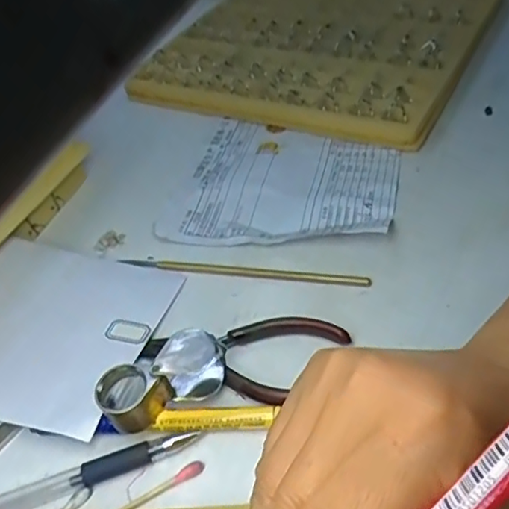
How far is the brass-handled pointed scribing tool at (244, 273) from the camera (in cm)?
33.3
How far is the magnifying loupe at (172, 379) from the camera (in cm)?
26.4
